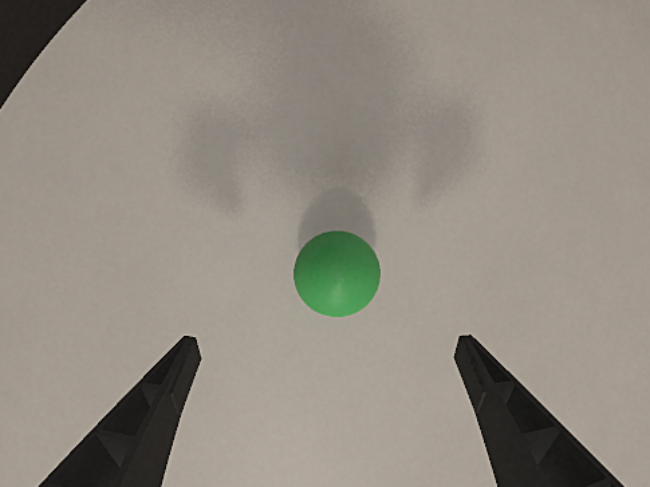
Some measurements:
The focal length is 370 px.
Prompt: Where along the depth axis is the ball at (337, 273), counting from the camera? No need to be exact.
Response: 13cm

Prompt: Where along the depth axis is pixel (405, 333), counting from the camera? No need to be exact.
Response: 16cm

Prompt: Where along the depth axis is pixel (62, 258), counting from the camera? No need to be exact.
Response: 15cm

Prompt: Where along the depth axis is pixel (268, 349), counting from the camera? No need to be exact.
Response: 16cm

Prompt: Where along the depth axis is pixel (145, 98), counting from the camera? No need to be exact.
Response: 15cm

